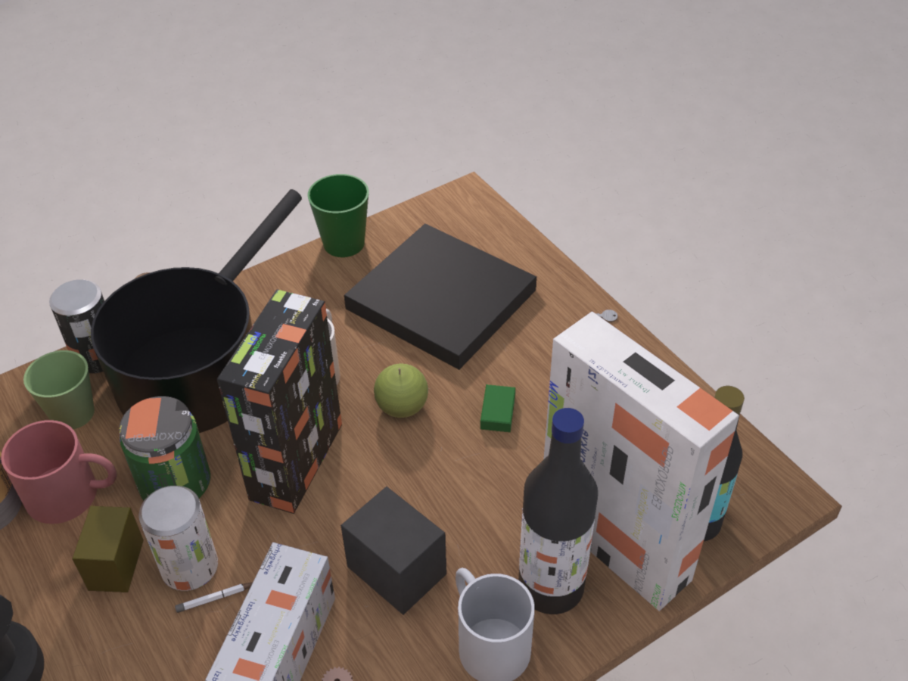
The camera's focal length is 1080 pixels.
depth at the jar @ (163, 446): 4.1 ft.
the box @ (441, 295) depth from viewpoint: 5.0 ft.
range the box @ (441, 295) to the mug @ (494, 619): 1.6 ft.
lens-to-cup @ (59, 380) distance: 4.7 ft.
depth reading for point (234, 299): 4.8 ft.
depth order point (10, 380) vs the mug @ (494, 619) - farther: Point (10, 380).
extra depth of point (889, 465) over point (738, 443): 4.2 ft.
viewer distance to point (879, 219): 9.9 ft.
